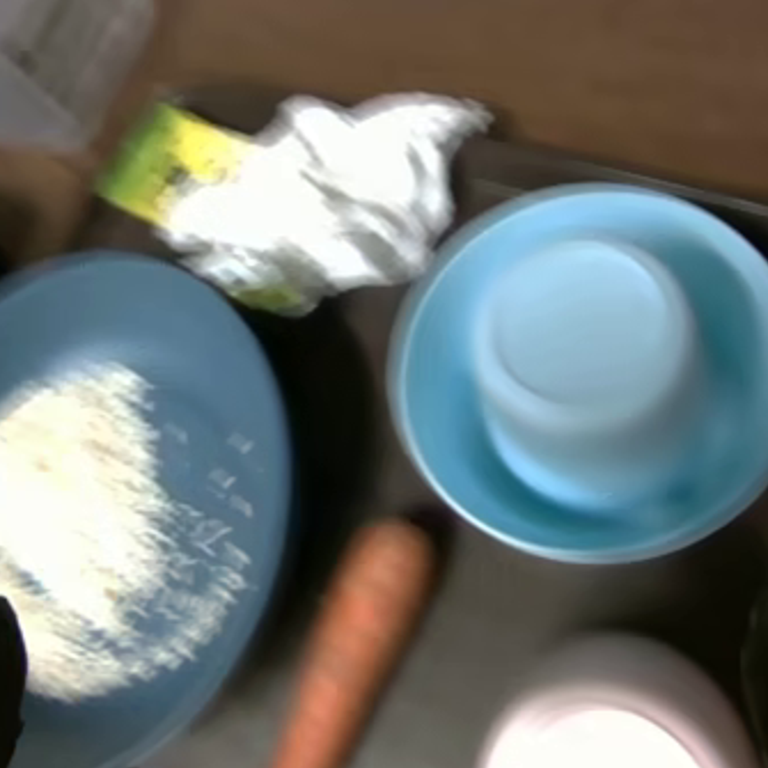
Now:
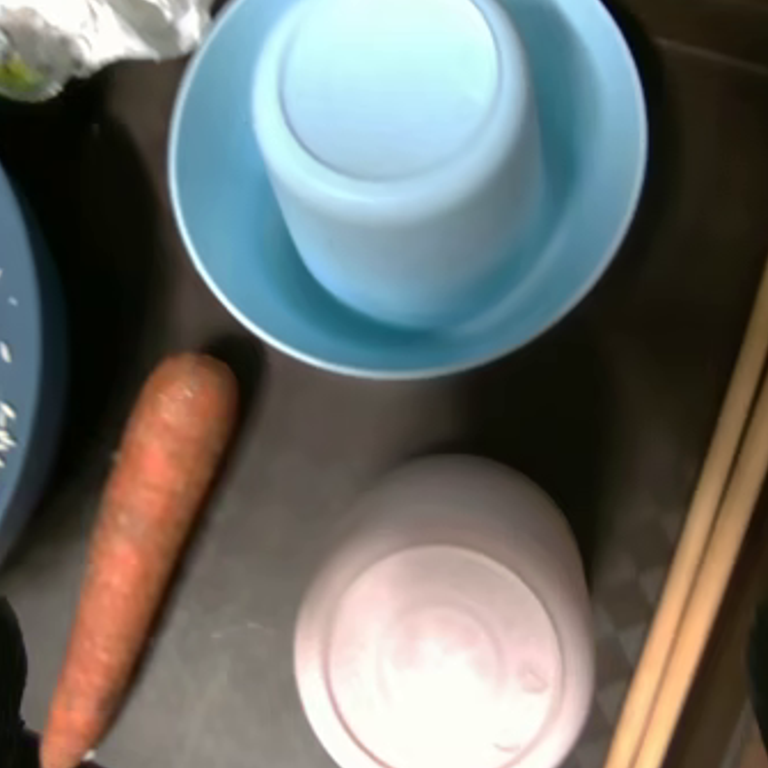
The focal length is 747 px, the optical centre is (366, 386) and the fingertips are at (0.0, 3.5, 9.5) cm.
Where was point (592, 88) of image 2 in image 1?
[755, 319]
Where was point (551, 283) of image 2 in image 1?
[725, 476]
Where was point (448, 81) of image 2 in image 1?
[626, 328]
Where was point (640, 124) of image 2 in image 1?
out of view
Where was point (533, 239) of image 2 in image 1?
[708, 434]
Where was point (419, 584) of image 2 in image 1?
[588, 741]
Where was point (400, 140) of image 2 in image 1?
[588, 372]
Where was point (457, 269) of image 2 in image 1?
[637, 468]
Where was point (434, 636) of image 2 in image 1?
out of view
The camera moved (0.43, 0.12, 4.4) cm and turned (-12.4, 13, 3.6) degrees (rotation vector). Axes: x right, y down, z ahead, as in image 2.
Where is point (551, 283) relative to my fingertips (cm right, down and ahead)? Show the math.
Match in image 1: (725, 476)
Lens distortion: small, but the point shifts too little to triangulate reliably
Estimated depth: about 18.6 cm
Right of the camera = (x - centre x) * depth / focal length = (551 - 366) * 18.6 / 747 = 4.6 cm
Down from the camera = (y - centre y) * depth / focal length = (283 - 386) * 18.6 / 747 = -2.6 cm
From the fingertips = (right, down, depth) - fingertips = (4.6, -2.6, 18.6) - (0.0, 3.5, 9.5) = (4.6, -6.1, 9.1) cm
Between the fingers? no
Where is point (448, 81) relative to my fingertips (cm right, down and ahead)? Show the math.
Match in image 1: (626, 328)
Lens distortion: small
Without the rotation = (626, 328) rotated by (12.4, -13, -3.6) degrees = (444, 156)
Shift in y = 156 - 81 = 75 px
Pixels from centre = 156 - 386 = -230 px
Depth = (focal length * move down - pixels from centre * move ahead) / shift = (747 * 0.12 - (-230) * 4.4) / 75 = (89.64 - (-1012)) / 75 = 1101.64 / 75 = 14.7 cm
Right of the camera = (x - centre x) * depth / focal length = (448 - 366) * 14.7 / 747 = 1.6 cm
Down from the camera = (y - centre y) * depth / focal length = (81 - 386) * 14.7 / 747 = -6.0 cm
From the fingertips = (right, down, depth) - fingertips = (1.6, -6.0, 14.7) - (0.0, 3.5, 9.5) = (1.6, -9.5, 5.2) cm
Between the fingers? no
